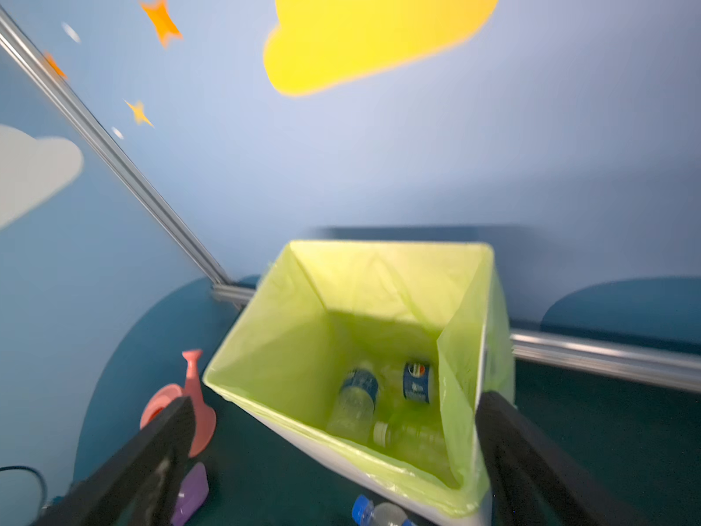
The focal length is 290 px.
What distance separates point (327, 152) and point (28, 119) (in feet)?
1.830

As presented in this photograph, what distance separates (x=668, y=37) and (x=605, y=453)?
0.464m

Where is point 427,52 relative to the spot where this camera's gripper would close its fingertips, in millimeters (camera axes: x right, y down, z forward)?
(84, -237, 187)

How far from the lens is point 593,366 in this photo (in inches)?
17.65

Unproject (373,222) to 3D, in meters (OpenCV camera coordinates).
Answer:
(0.036, -0.064, 0.485)

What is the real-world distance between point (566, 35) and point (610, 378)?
1.552 ft

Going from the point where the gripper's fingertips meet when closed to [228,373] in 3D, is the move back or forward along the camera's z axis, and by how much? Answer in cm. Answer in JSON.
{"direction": "forward", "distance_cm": 25.0}

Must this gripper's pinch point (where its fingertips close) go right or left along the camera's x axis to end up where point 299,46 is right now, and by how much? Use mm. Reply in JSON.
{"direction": "left", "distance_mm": 48}

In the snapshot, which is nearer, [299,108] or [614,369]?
[299,108]

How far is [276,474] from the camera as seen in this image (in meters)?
0.556

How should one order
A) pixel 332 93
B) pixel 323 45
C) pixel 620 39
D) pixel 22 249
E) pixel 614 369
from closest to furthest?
pixel 620 39 → pixel 323 45 → pixel 332 93 → pixel 614 369 → pixel 22 249

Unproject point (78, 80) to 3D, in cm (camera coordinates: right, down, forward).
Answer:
(-51.4, -32.0, 48.9)

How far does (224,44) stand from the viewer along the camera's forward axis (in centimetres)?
34.1

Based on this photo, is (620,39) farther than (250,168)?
No

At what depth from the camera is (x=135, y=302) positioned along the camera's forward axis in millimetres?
648

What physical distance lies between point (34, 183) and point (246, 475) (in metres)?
0.648

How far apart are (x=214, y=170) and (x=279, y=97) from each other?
0.237 meters

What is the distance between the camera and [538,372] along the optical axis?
0.533m

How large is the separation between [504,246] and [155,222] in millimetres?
733

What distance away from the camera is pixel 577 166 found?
12.54 inches

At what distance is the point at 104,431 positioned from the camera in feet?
2.014

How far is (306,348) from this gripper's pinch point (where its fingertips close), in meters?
0.391

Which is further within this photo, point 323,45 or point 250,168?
point 250,168

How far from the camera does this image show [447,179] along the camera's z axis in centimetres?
37.9

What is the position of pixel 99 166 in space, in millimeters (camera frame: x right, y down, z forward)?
(-530, -191, 563)

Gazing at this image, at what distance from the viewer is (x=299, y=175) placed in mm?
467

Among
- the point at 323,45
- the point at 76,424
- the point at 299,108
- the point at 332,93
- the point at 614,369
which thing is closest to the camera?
the point at 323,45
